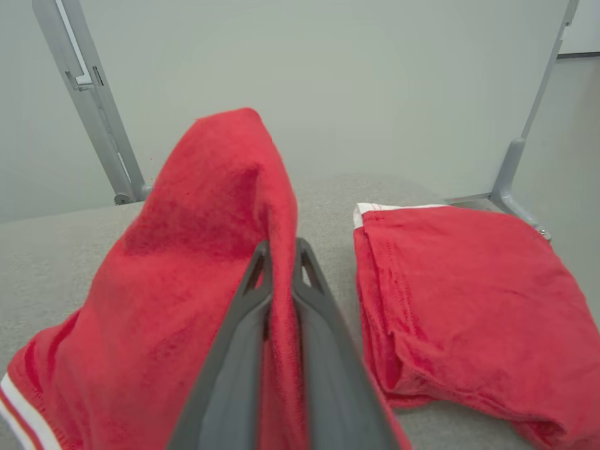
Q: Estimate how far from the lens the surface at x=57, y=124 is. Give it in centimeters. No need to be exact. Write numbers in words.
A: Fifty-eight centimetres
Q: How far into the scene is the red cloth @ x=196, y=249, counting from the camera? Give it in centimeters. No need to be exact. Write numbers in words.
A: Twelve centimetres
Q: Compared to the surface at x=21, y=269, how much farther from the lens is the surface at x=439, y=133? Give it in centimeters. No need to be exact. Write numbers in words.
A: Fifty-four centimetres
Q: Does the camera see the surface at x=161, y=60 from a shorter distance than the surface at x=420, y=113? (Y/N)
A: Y
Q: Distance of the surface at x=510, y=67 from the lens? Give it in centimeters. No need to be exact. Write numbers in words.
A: Seventy-five centimetres
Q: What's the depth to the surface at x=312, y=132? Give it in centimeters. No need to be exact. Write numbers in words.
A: Seventy-three centimetres
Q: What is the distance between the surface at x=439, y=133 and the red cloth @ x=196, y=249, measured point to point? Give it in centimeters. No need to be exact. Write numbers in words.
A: Eighty-three centimetres
